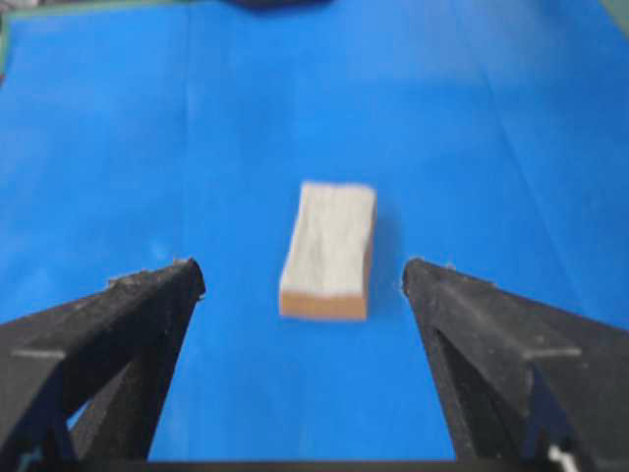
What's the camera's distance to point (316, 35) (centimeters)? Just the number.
67

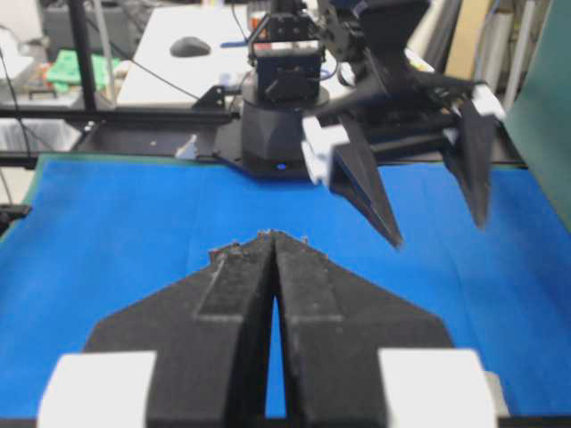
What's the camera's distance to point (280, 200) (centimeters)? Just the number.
72

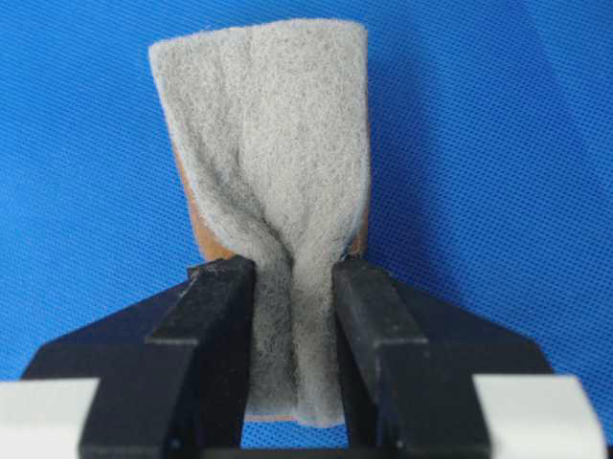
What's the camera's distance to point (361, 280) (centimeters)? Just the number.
12

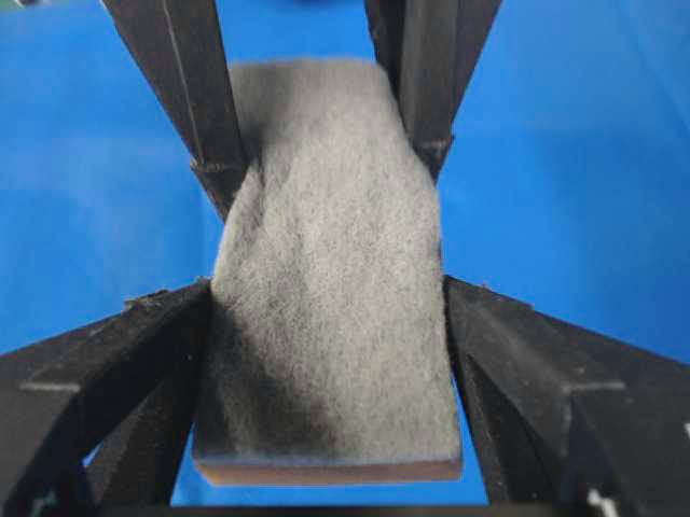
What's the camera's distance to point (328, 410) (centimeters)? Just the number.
13

